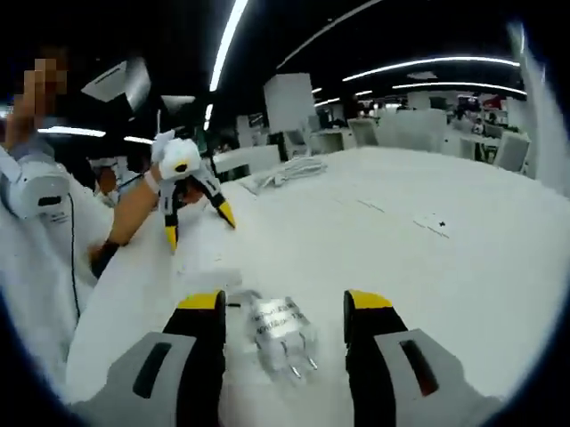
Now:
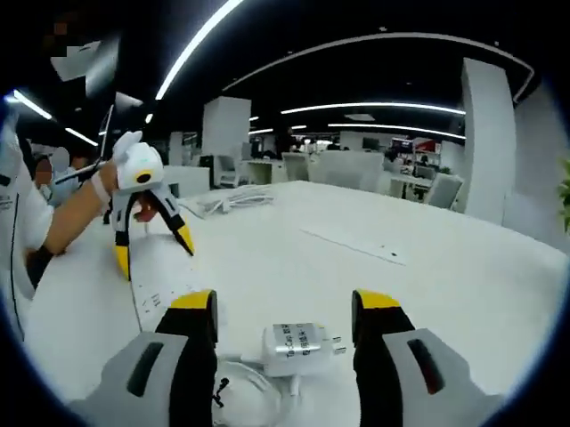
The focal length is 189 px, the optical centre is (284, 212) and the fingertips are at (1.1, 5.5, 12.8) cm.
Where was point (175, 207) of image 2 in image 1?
[217, 187]
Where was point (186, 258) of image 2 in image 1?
[229, 231]
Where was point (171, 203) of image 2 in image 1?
[212, 184]
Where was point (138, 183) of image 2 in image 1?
[178, 173]
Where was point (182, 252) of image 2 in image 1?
[225, 225]
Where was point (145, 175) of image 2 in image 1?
[182, 165]
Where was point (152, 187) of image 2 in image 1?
[192, 173]
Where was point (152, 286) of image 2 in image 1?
[192, 257]
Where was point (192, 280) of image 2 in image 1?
[231, 250]
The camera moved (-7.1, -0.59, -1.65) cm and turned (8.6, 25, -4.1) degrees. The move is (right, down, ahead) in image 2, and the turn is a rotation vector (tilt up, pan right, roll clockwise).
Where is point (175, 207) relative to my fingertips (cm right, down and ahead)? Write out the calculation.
In image 1: (217, 187)
Lens distortion: too large to triangulate
Estimated depth ≈ 27.8 cm
Right of the camera ≈ -18.2 cm
Down from the camera ≈ -0.7 cm
Offset = (right, down, depth) − fingertips = (-18.2, -0.7, 27.8) − (1.1, 5.5, 12.8) = (-19.3, -6.2, 15.0) cm
Would closing now pinch that exact spot? no
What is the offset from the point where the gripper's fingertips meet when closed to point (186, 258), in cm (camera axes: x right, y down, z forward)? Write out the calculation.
In image 1: (229, 231)
Lens distortion: too large to triangulate
Estimated depth ≈ 23.2 cm
Right of the camera ≈ -13.7 cm
Down from the camera ≈ 6.5 cm
Offset = (right, down, depth) − fingertips = (-13.7, 6.5, 23.2) − (1.1, 5.5, 12.8) = (-14.8, 1.0, 10.4) cm
Would closing now pinch that exact spot? no
